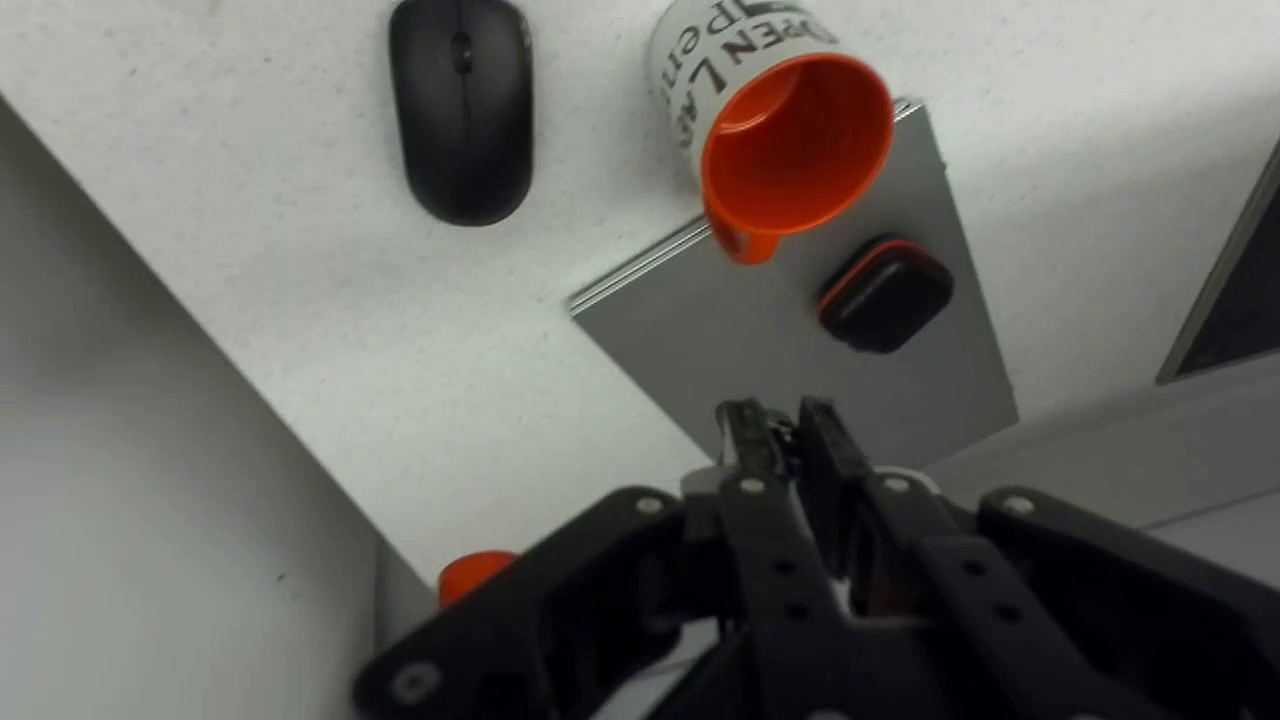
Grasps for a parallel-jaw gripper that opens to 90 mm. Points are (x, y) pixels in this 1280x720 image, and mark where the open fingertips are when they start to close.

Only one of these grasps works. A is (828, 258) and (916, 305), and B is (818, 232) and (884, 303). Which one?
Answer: A

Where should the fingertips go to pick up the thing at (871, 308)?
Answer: [[807, 318], [903, 217]]

